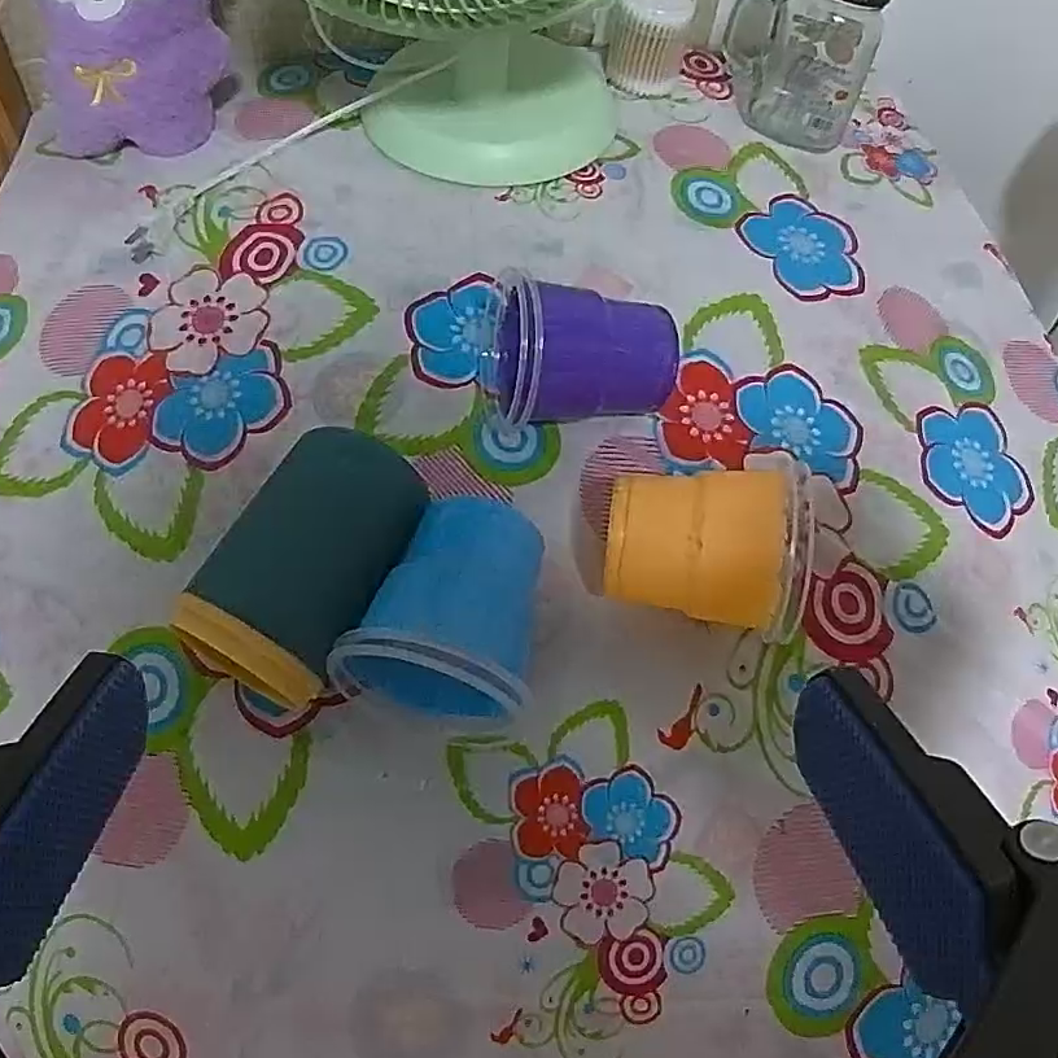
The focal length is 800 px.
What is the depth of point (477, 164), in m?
0.481
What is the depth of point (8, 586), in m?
0.338
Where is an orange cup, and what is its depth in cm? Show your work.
Location: (699, 549)
Edges: (696, 621), (705, 472)
Size in the image = sqrt((705 - 696)**2 + (621 - 472)**2) = 149 px
Actual size ~ 6.1 cm
Depth = focal length * actual size / size in the image = 800 * 6.1 / 149 = 32.8 cm
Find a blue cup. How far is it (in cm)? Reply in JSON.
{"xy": [453, 613], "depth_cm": 27.4}
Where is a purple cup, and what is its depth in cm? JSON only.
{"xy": [589, 354], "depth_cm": 34.6}
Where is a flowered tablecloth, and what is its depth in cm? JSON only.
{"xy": [329, 957], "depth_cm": 26.2}
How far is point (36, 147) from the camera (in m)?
0.511
